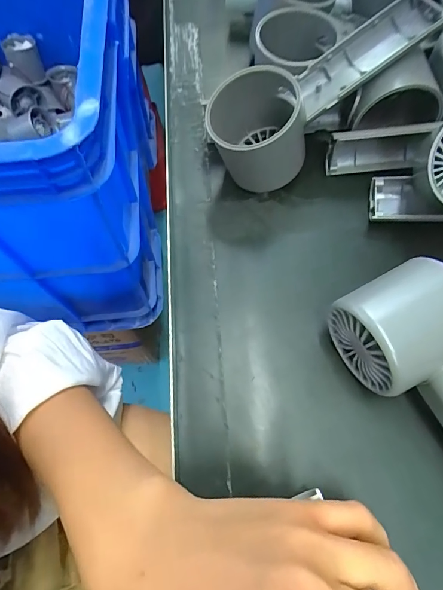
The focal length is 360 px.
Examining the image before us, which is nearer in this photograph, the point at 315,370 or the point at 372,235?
the point at 315,370

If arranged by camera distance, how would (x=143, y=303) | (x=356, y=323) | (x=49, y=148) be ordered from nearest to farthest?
(x=356, y=323), (x=49, y=148), (x=143, y=303)

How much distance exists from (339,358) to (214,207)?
0.13 m

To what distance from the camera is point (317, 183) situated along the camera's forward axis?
263 mm

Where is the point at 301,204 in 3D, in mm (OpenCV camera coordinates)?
(57, -65, 259)

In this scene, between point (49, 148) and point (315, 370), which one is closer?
point (315, 370)

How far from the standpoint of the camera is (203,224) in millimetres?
254

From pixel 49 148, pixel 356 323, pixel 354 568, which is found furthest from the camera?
pixel 49 148

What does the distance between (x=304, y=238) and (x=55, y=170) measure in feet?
0.59

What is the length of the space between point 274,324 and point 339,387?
0.171ft

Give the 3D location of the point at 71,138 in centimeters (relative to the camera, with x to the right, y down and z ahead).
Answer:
(-9.8, -10.2, 24.0)

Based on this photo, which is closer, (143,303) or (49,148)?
(49,148)

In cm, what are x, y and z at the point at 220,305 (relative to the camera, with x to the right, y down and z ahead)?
(0.0, 0.7, 22.7)

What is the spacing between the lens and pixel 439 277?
0.18m

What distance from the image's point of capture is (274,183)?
0.25 meters

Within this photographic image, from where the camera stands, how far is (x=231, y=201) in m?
0.26

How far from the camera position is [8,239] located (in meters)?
0.33

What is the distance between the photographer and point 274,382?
0.21 m

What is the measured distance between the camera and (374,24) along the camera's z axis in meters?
0.23

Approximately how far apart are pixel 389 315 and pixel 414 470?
0.09 m

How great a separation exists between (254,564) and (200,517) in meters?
0.03

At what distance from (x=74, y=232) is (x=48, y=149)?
0.342 ft

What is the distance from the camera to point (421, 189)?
0.771 ft
